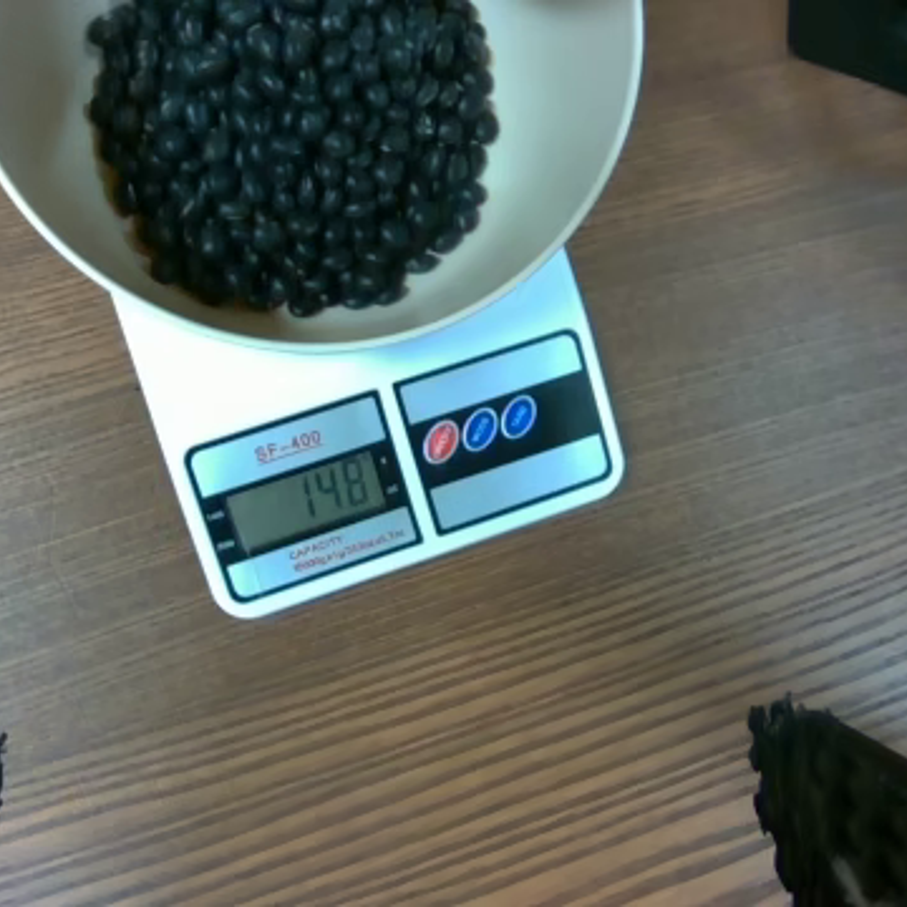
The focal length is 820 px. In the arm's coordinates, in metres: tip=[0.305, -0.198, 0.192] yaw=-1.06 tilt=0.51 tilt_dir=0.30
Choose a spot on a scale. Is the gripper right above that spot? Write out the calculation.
Scale: pixel (343, 568)
Spot straight below the gripper: (332, 573)
Offset right in the picture ~ 0.005 m
Offset up in the picture ~ 0.002 m
Picture right, in the arm's axes = (cos(yaw), sin(yaw)) = (cos(-1.06), sin(-1.06)) = (0.489, -0.872)
Picture up, in the arm's axes = (-sin(yaw), cos(yaw)) = (0.872, 0.489)
Move = offset right * picture right + offset up * picture up = 0.005 * (0.489, -0.872) + 0.002 * (0.872, 0.489) = (0.004, -0.003) m
Goal = tip + move = (0.305, -0.198) + (0.004, -0.003) = (0.309, -0.201) m
Length of the move = sqrt(0.004**2 + (-0.003)**2) = 0.005 m
Lined up (within 0.02 m)? 0.005 < 0.02, so yes
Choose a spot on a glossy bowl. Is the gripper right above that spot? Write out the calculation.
Glossy bowl: pixel (583, 152)
Spot straight below the gripper: (332, 573)
Offset right in the picture ~ 0.062 m
Offset up in the picture ~ 0.119 m
Picture right, in the arm's axes = (cos(yaw), sin(yaw)) = (cos(-1.06), sin(-1.06)) = (0.489, -0.872)
Picture up, in the arm's axes = (-sin(yaw), cos(yaw)) = (0.872, 0.489)
Move = offset right * picture right + offset up * picture up = 0.062 * (0.489, -0.872) + 0.119 * (0.872, 0.489) = (0.134, 0.004) m
Goal = tip + move = (0.305, -0.198) + (0.134, 0.004) = (0.439, -0.194) m
Length of the move = sqrt(0.134**2 + 0.004**2) = 0.134 m
Lined up (within 0.02 m)? 0.134 >= 0.02, so no
